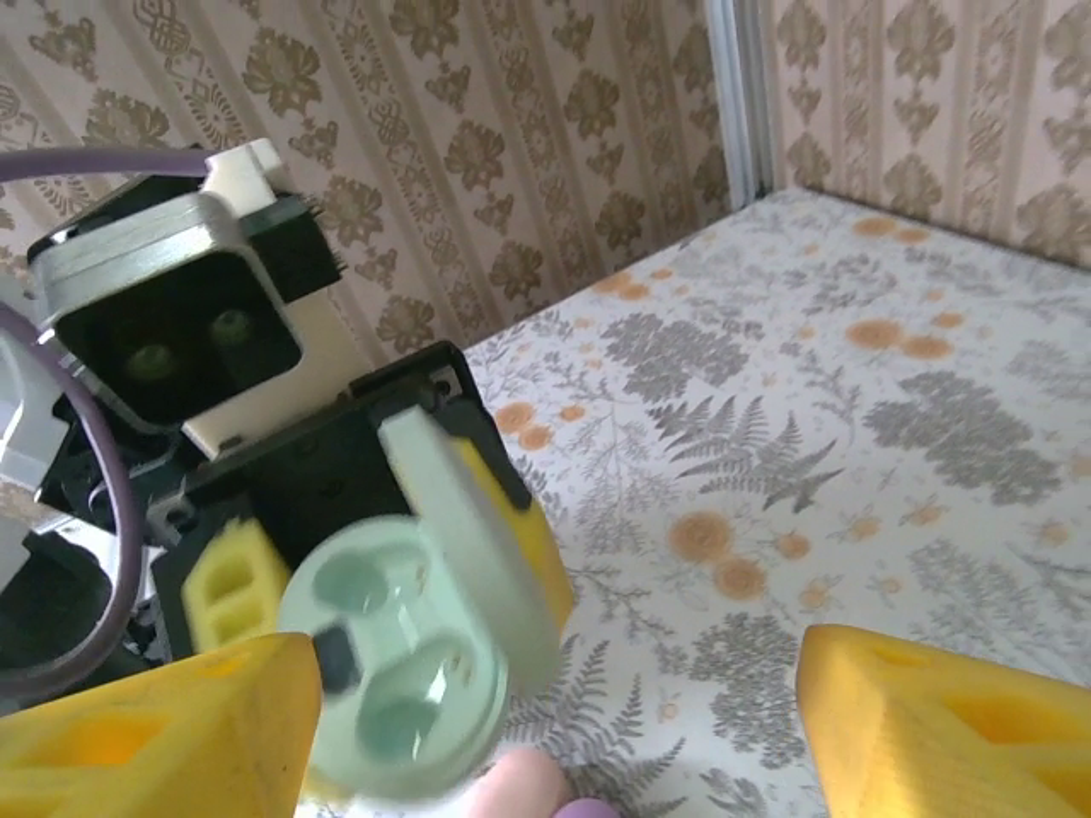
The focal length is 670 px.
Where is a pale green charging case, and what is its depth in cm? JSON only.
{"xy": [433, 600], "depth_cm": 13.3}
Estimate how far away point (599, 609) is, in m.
0.411
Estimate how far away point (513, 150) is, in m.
0.710
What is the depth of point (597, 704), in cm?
36.5
